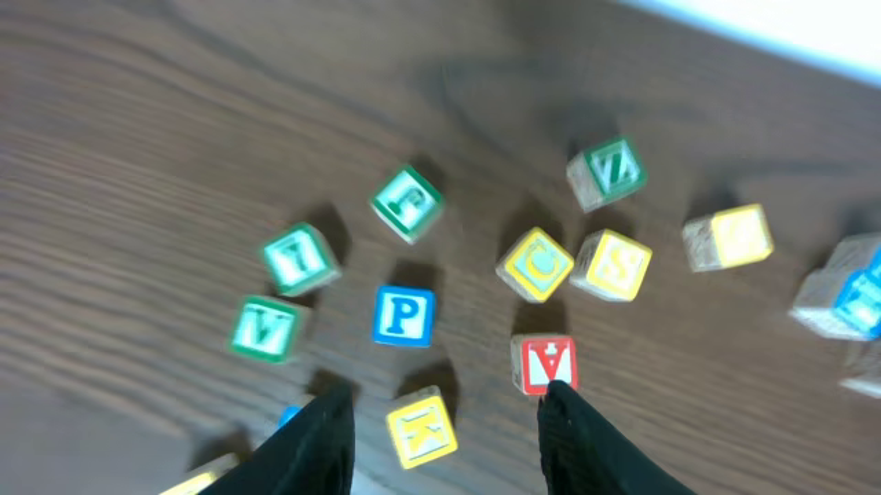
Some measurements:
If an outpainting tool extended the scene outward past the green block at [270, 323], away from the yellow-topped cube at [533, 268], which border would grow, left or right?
left
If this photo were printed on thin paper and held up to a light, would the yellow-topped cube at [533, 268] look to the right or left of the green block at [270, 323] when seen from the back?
left
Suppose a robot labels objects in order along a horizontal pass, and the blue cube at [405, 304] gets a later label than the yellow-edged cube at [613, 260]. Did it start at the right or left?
right
